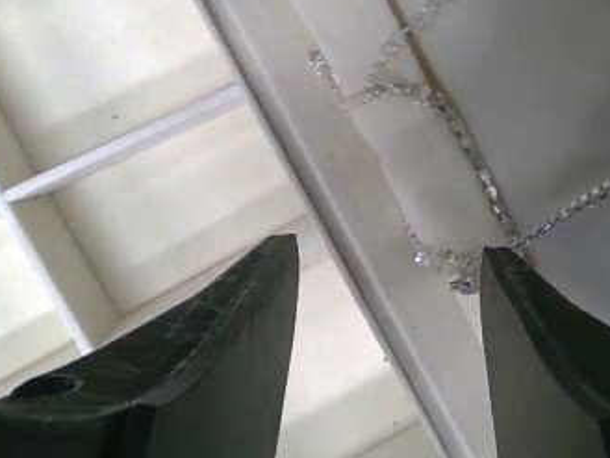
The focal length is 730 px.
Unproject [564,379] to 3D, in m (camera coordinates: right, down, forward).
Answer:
(0.027, 0.016, 0.075)

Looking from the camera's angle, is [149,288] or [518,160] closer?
[518,160]

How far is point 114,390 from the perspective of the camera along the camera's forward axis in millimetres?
74

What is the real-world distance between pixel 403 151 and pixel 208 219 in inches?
3.93

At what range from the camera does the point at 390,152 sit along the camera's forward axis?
0.184 m

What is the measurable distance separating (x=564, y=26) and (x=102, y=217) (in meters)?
0.193

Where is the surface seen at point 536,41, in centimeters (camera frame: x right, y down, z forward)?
(3.5, -2.8, 10.4)

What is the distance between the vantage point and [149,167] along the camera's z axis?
0.254 meters

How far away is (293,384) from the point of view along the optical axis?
269mm

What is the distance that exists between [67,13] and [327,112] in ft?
0.335

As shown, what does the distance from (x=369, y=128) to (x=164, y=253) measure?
0.335 ft

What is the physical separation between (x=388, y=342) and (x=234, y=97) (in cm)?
9.3

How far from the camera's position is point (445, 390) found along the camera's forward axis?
217mm

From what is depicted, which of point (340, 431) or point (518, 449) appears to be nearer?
point (518, 449)

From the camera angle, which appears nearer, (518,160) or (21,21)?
(518,160)

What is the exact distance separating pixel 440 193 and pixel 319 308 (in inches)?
4.00

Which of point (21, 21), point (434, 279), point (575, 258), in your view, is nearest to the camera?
point (575, 258)

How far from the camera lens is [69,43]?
246 mm

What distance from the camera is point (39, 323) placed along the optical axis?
263 millimetres

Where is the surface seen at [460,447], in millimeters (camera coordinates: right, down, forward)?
(47, 66, 221)

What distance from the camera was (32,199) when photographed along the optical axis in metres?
0.240

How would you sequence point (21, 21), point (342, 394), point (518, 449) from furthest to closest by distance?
1. point (342, 394)
2. point (21, 21)
3. point (518, 449)

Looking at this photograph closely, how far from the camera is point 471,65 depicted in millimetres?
127
